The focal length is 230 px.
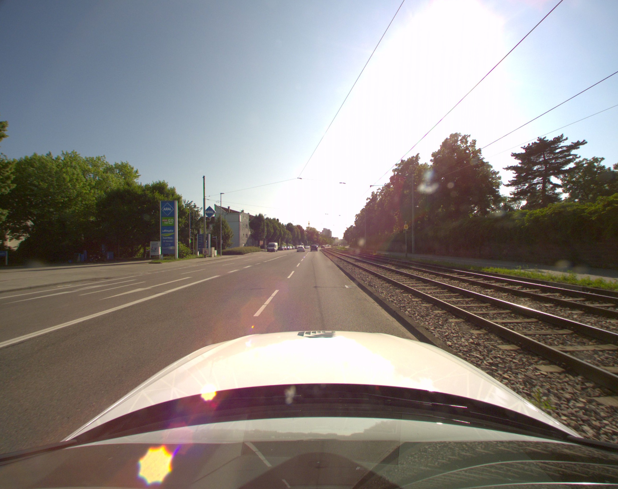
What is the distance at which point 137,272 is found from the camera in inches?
658

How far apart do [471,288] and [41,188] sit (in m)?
41.9

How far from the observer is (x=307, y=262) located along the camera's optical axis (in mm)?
21461

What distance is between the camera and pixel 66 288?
10.1 m

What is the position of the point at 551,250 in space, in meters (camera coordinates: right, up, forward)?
(14.09, -0.42, 13.68)

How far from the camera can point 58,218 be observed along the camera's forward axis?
2764cm

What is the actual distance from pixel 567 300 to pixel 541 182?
1521 inches

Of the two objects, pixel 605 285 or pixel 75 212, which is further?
pixel 75 212

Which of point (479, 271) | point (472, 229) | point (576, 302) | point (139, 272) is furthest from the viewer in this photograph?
point (472, 229)

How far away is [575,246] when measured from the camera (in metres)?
12.4

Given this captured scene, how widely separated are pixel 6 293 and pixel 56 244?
29.7 m

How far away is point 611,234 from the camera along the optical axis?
412 inches

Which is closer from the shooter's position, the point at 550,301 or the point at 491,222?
the point at 550,301

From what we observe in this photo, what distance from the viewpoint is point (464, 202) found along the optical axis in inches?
1153

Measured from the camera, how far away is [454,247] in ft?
74.1

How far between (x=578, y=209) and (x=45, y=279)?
2865 cm

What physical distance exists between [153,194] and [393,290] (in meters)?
34.4

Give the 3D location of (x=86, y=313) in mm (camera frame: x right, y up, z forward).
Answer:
(-5329, -1634, 5428)

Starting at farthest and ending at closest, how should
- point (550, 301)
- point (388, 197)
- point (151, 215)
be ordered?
point (388, 197), point (151, 215), point (550, 301)

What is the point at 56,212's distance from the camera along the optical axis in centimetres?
2967

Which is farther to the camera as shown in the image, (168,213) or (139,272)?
(168,213)

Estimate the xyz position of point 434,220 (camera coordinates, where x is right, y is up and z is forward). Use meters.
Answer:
(15.61, 2.86, 29.85)

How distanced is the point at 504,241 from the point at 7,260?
159ft
